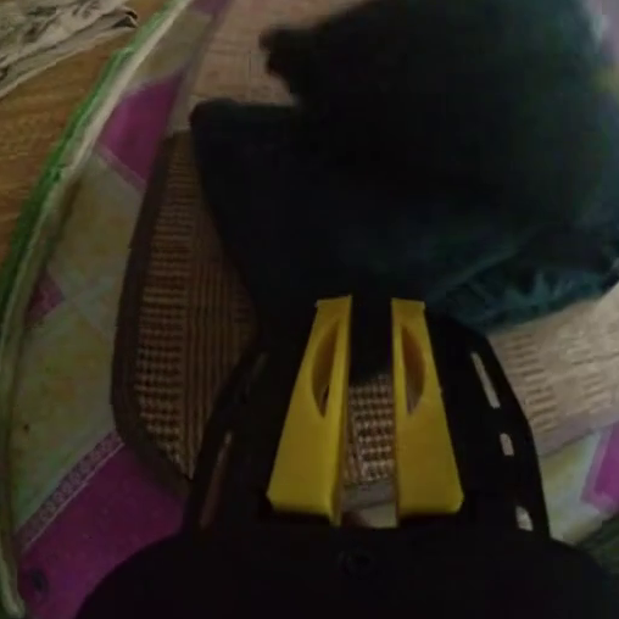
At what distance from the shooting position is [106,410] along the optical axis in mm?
199

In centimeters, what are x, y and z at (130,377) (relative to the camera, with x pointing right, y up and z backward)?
(-11.2, -4.1, -20.2)

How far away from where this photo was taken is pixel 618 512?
189 millimetres

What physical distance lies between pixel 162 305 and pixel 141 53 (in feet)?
1.207

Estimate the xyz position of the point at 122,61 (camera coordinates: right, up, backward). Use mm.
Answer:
(-237, 284, -321)

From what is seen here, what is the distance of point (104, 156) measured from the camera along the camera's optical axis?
0.283m

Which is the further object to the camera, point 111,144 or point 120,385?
point 111,144

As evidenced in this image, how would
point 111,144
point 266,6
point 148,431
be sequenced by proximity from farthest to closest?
point 266,6 > point 111,144 > point 148,431

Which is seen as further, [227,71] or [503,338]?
[227,71]

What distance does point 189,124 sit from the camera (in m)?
0.288

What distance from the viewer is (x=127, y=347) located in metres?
0.210

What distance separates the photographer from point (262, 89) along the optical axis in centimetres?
33.4

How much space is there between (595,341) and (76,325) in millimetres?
432

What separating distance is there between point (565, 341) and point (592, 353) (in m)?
0.036

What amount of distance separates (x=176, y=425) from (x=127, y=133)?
279 millimetres

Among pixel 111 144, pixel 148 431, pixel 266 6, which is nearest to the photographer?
pixel 148 431

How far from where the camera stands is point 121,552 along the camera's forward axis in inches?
6.41

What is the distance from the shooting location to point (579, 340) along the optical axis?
249 millimetres

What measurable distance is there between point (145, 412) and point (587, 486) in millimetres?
330

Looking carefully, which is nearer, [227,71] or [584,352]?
[584,352]

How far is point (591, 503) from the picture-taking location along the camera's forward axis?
0.634 ft

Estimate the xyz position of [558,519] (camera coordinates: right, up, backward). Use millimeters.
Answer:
(179, -163, -187)
